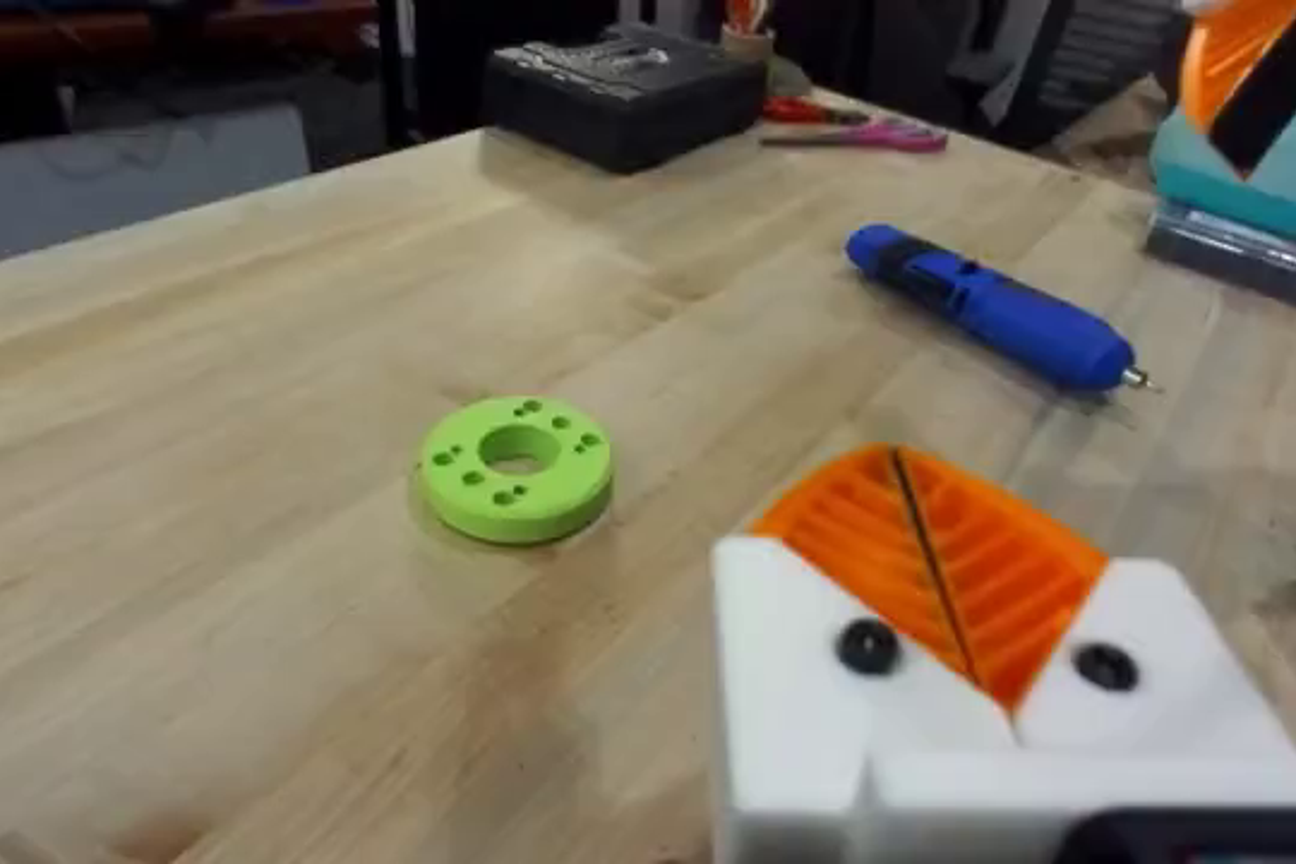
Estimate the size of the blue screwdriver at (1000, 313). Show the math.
True size ~ 21.2 cm
Endpoints: (848, 237), (1140, 383)
Size in pixels = sqrt((1140 - 848)**2 + (383 - 237)**2) = 326 px
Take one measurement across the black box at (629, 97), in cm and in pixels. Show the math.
True size ~ 24.4 cm
Endpoints: (487, 59), (744, 129)
Size in pixels = sqrt((744 - 487)**2 + (129 - 59)**2) = 266 px
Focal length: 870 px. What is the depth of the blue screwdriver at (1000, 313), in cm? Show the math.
Depth = focal length * true size / size in pixels = 870 * 21.2 / 326 = 56.6 cm
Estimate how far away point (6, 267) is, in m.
0.511
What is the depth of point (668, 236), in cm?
64.7
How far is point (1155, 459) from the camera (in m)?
0.498
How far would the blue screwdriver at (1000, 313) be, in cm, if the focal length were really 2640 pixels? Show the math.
Depth = focal length * true size / size in pixels = 2640 * 21.2 / 326 = 171.7 cm
